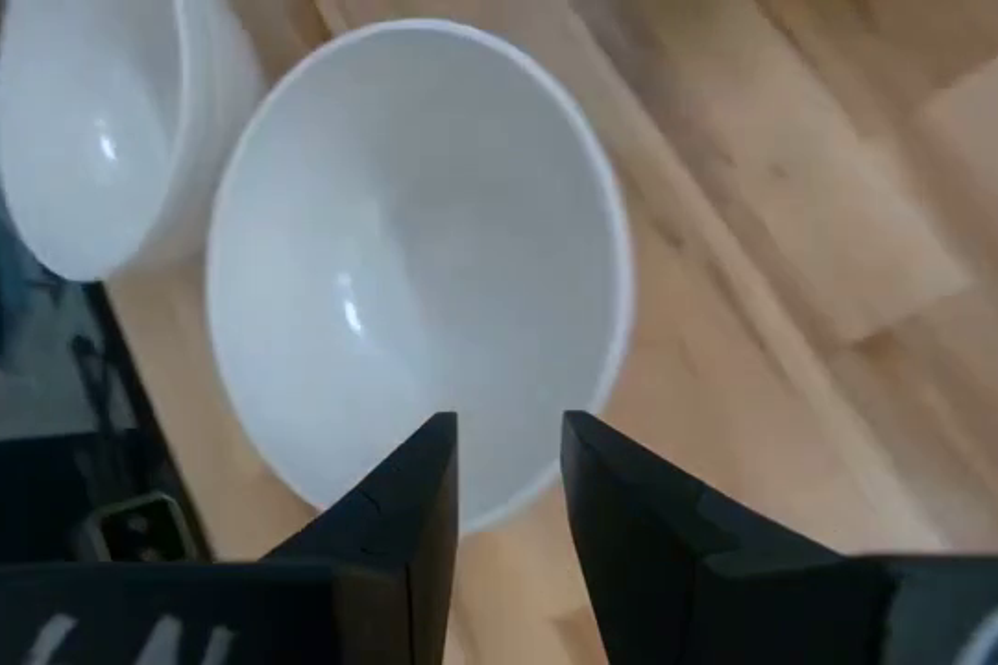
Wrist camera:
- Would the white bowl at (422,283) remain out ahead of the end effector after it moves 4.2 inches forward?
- Yes
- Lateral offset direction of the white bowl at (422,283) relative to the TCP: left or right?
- Left
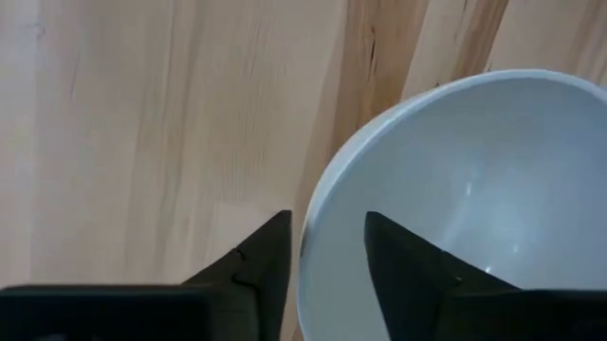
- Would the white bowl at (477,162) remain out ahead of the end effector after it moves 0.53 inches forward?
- Yes
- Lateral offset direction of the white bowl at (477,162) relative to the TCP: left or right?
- Right
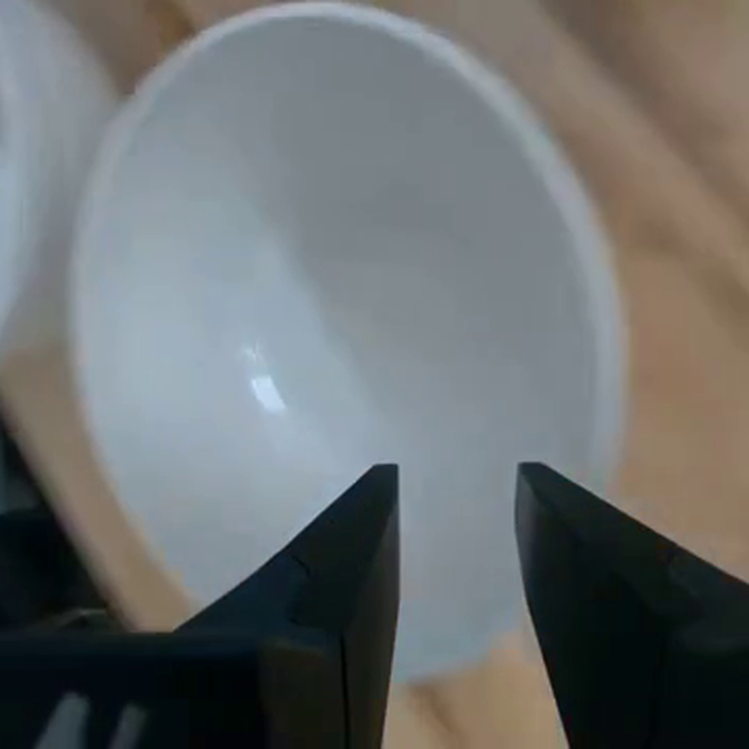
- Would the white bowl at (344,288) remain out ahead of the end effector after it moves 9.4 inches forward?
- No
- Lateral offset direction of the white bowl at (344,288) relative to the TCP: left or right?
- Left
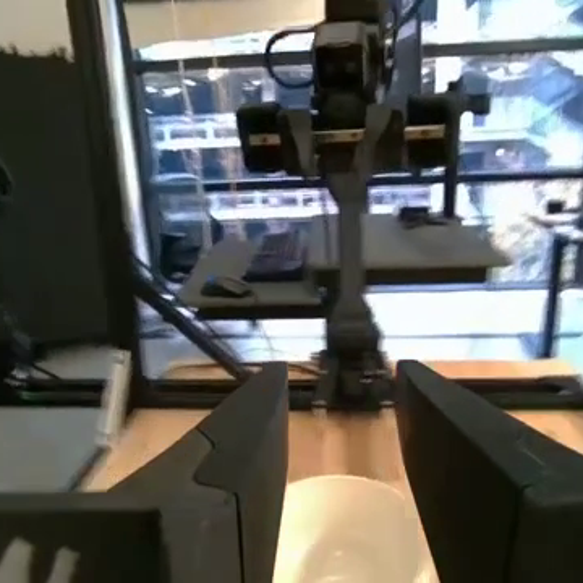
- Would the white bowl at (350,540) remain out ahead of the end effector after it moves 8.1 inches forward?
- Yes
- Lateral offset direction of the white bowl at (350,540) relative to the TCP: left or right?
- Right
